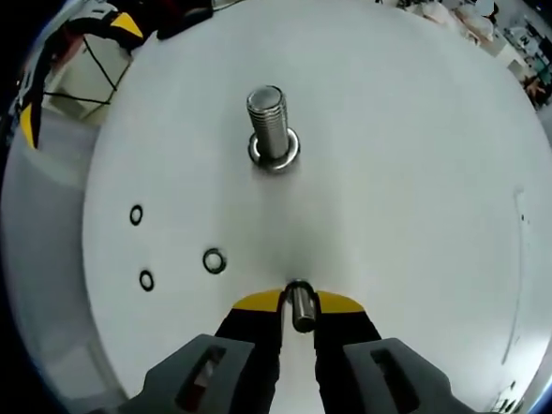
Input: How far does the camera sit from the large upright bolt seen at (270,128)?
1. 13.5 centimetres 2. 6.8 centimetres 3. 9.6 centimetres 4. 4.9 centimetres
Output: 3.
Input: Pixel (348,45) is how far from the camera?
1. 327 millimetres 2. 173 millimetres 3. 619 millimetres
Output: 2.
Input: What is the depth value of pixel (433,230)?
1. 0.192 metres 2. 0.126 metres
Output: 2.
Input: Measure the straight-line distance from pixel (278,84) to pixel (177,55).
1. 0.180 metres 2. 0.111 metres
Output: 1.
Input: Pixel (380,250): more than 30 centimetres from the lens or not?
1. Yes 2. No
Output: 2.
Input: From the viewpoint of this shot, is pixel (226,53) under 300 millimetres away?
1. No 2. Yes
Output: 2.
